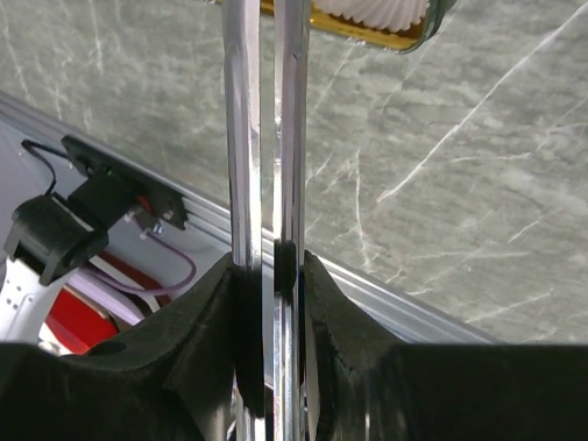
Which object has the greater depth, the surface at (518, 18) or the surface at (219, 268)?
surface at (518, 18)
Let me know the depth of the surface at (164, 120). (in inches) No need to be exact.
17
Work out how far the surface at (448, 247) is from the camera's viewpoint. (in inches) No need to be exact.
13
How far into the scene is the surface at (160, 335), counting from the camera? (in inches) No need to be exact.
3
Depth of the surface at (276, 368) from the viewer? (in inches) No need to be exact.
5
